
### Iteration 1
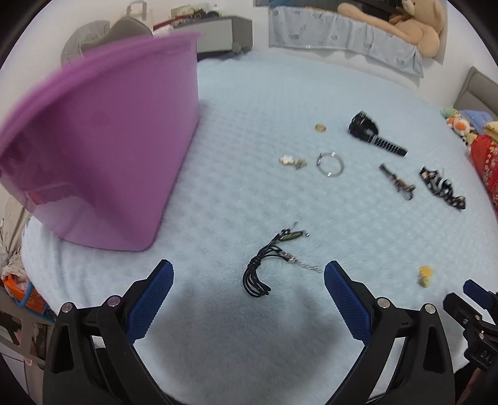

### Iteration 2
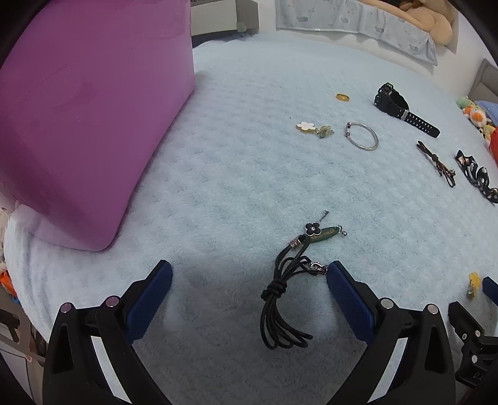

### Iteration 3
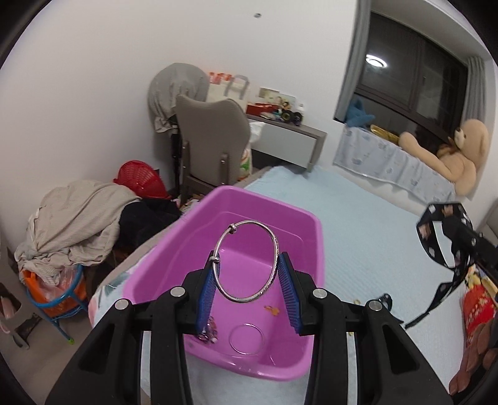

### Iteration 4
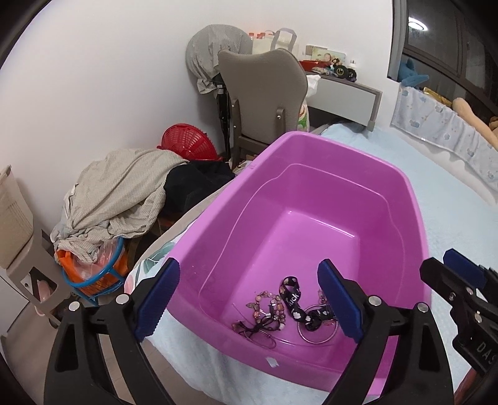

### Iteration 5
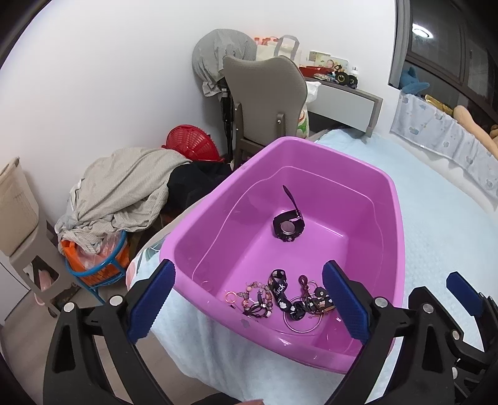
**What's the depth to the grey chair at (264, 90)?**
Depth: 28.2 inches.

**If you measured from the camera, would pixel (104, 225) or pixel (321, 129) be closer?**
Should be pixel (104, 225).

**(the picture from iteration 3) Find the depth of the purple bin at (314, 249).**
Roughly 13.5 inches from the viewpoint.

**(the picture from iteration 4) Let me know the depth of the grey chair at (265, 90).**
Estimated at 27.4 inches.

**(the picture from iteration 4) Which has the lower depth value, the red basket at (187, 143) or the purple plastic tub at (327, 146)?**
The purple plastic tub, it seems.

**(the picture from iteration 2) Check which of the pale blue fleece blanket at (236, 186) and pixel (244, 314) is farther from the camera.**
The pale blue fleece blanket at (236, 186) is farther.

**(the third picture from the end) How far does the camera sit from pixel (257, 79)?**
I'd estimate 50.6 inches.

